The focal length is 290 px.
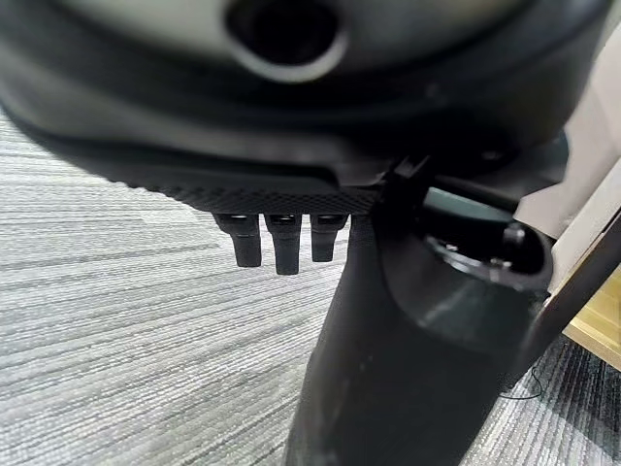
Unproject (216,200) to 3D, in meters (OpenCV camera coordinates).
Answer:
(-0.028, -0.012, 0.077)

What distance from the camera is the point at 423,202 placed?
63mm

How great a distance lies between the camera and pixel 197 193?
0.235 feet

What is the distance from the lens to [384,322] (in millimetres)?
64

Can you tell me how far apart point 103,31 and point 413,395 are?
8.4 centimetres

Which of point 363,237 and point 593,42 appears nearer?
point 593,42

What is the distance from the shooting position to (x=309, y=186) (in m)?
0.065

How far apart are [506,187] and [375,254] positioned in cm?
3.0

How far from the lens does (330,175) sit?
6.0 cm

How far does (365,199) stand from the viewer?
0.235 feet

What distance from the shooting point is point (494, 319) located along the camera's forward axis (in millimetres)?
55

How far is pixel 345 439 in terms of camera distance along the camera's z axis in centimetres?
7.9

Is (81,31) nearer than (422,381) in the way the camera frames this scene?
Yes

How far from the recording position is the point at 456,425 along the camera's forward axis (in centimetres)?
6.9

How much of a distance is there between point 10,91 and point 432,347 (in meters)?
0.086

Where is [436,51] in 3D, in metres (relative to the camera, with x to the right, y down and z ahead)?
(0.016, -0.027, 0.042)

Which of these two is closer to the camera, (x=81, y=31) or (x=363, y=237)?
(x=81, y=31)

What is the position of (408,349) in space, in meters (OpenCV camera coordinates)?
(0.018, 0.022, 0.063)

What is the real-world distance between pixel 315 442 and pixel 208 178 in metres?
0.080

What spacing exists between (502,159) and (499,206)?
0.010 meters
